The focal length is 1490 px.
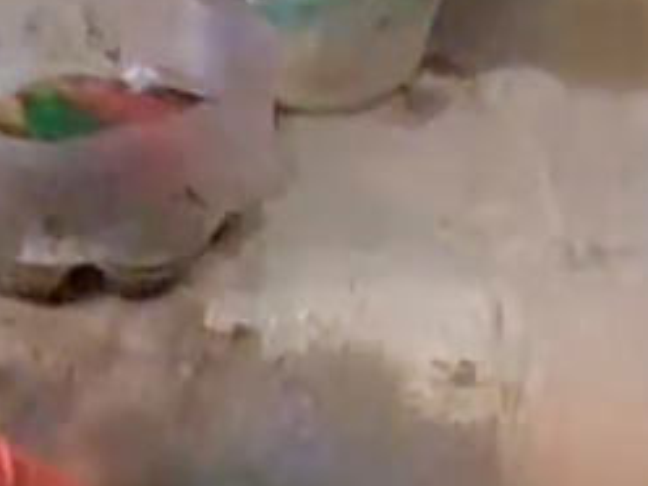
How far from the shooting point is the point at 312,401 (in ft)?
2.760

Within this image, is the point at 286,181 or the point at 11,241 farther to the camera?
the point at 286,181

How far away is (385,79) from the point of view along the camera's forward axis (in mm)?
1050

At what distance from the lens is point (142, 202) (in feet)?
2.889

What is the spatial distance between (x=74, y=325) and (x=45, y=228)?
60 millimetres

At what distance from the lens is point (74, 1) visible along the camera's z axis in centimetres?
98.8

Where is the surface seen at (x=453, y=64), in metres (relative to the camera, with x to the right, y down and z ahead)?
(0.091, -0.127, 1.079)

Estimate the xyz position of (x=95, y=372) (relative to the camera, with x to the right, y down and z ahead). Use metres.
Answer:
(-0.133, 0.075, 0.860)

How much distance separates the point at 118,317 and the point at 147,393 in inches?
2.13

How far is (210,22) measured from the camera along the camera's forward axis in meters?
1.007

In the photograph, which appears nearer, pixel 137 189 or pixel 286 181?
pixel 137 189

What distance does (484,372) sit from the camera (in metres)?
0.849

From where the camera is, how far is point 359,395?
0.839 meters

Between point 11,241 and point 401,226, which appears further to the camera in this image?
point 401,226

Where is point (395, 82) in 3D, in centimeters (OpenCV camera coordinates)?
(4.9, -11.2, 105.4)

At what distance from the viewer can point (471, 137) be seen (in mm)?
1058

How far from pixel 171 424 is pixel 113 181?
0.148m

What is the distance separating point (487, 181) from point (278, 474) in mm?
331

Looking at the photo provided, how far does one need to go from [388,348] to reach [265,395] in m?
0.075

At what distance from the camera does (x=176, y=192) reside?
35.27 inches

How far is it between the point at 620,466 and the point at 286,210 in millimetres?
298
